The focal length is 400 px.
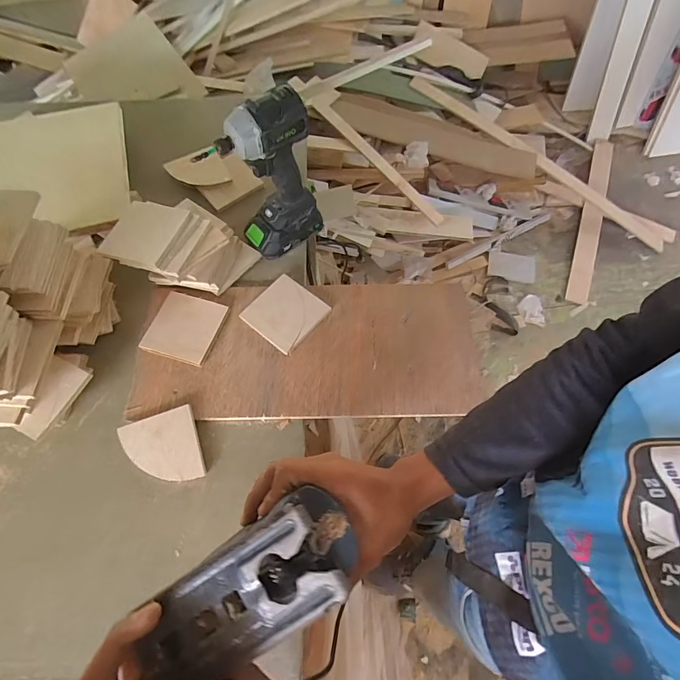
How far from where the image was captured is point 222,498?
50.8 cm

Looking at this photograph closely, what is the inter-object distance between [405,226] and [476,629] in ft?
3.987

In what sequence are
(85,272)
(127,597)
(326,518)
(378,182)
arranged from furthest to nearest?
(378,182)
(85,272)
(127,597)
(326,518)

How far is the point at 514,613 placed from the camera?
364mm

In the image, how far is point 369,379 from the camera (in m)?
0.570

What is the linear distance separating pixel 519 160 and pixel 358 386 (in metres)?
1.448

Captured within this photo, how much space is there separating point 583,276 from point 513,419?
1.454 metres

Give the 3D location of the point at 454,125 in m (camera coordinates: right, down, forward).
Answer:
(0.442, -0.828, 1.532)

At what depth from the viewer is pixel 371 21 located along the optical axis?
1.577m

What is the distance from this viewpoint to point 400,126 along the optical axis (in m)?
1.437

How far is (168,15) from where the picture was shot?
1.426 m

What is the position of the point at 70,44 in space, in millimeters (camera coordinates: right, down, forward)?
(-1190, -1307, 1754)

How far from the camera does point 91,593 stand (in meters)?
0.468

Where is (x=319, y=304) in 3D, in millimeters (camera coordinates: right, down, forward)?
(-32, -56, 616)

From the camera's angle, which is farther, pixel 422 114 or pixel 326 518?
pixel 422 114

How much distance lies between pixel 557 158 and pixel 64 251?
77.10 inches

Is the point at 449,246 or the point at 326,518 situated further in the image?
the point at 449,246

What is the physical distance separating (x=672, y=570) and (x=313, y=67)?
1614 mm

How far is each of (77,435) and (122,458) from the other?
0.075m

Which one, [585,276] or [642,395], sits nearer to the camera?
[642,395]

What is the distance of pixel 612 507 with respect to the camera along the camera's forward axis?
0.859 feet

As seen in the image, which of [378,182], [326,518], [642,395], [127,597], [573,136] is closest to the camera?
[642,395]

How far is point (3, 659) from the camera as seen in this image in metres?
0.438
